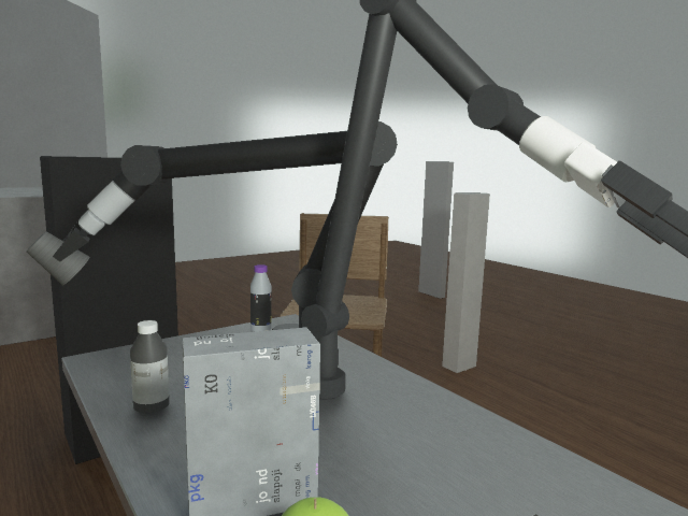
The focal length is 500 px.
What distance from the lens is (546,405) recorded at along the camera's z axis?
233.6 cm

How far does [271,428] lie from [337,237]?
342mm

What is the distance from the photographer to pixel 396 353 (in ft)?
9.611

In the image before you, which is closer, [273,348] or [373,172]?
[273,348]

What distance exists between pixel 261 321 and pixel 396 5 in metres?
0.763

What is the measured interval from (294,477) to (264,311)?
2.095ft

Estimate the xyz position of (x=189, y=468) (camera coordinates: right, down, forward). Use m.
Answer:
(-0.168, 0.229, 0.544)

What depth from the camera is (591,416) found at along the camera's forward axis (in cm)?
224.6

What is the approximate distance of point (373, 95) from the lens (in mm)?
743

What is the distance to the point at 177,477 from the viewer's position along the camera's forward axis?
0.652m

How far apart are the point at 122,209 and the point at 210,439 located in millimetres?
619

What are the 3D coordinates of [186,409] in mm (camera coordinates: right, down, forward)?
(-167, 160, 530)

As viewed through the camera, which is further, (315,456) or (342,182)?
(342,182)

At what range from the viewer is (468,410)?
33.48 inches

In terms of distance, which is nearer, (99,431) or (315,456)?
(315,456)

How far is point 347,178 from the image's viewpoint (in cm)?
78.3

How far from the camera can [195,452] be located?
0.542 metres

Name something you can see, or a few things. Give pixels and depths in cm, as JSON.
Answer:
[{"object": "bottle", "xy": [149, 370], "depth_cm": 80.1}, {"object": "box", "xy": [252, 421], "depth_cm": 55.7}, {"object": "cup", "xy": [53, 264], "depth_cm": 97.1}]
